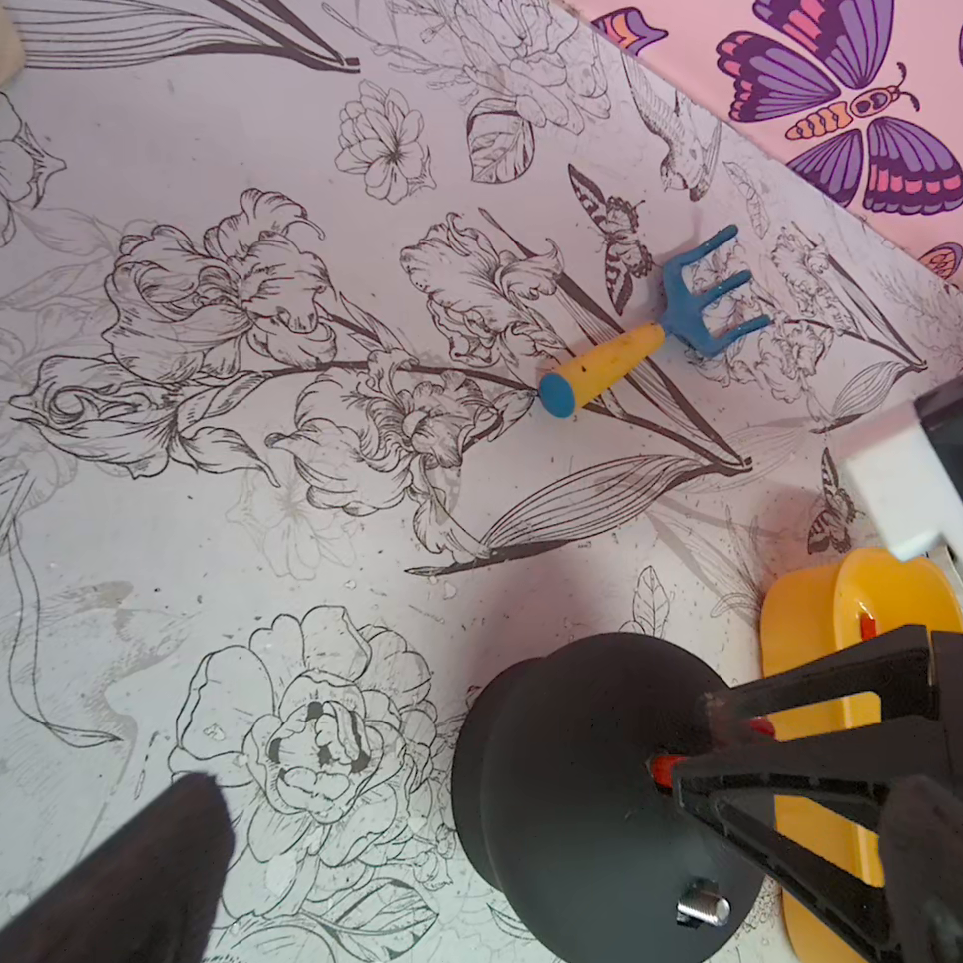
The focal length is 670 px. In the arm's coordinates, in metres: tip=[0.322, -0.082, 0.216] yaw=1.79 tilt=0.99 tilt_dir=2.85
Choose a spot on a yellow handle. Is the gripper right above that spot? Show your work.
Yellow handle: at (567, 390)
Spot straight below the gripper: (228, 741)
Error right in the picture: about 0.139 m
Error up in the picture: about 0.160 m
Picture right, in the arm's axes = (cos(yaw), sin(yaw)) = (cos(1.79), sin(1.79)) = (-0.217, 0.976)
Picture up, in the arm's axes = (-sin(yaw), cos(yaw)) = (-0.976, -0.217)
Move = error right * picture right + error up * picture up = 0.139 * (-0.217, 0.976) + 0.160 * (-0.976, -0.217) = (-0.186, 0.101) m
Target = tip + move = (0.322, -0.082) + (-0.186, 0.101) = (0.136, 0.019) m
Length of the move = sqrt((-0.186)^2 + 0.101^2) = 0.212 m
Lined up (within 0.02 m)? 0.212 >= 0.02, so no
